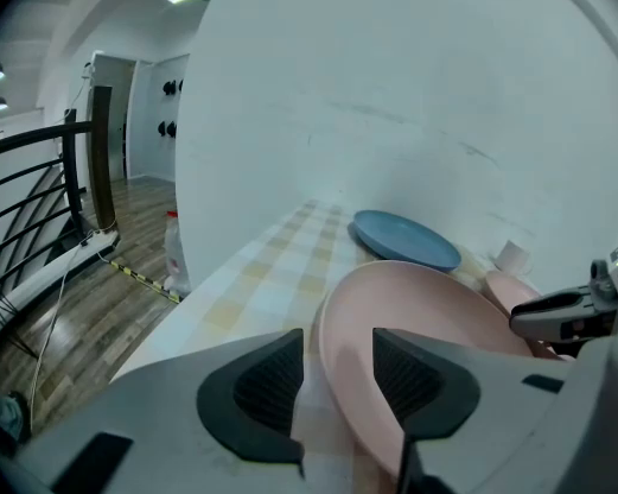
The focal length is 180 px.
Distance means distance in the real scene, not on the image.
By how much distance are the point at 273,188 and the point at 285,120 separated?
20.0 centimetres

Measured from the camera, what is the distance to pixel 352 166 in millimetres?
451

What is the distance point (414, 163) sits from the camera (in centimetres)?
39.9

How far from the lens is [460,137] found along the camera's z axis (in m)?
0.327

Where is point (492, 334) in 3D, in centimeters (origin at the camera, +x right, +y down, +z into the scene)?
(21.8, 11.1, 13.6)

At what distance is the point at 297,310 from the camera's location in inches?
6.88

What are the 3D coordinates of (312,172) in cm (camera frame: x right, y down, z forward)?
(0.7, -21.1, 48.6)

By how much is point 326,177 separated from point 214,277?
400mm

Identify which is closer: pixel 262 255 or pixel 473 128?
pixel 262 255

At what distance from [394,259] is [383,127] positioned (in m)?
0.359

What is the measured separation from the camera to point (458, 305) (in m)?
0.181

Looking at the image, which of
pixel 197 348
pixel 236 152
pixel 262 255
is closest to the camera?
pixel 197 348

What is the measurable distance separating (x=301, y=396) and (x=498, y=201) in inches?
26.72

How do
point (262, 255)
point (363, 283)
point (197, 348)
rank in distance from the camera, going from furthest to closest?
point (262, 255) > point (363, 283) > point (197, 348)

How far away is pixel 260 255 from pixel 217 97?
575 mm

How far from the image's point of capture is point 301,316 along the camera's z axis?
17.0cm

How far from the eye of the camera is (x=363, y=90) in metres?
0.355

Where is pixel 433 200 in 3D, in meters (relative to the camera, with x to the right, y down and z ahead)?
(0.351, -0.135, 0.422)

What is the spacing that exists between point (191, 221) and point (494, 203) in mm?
1093

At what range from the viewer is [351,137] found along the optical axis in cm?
41.7

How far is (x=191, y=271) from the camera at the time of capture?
2.705 feet

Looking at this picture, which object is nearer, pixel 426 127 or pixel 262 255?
pixel 262 255

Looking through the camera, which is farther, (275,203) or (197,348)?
(275,203)
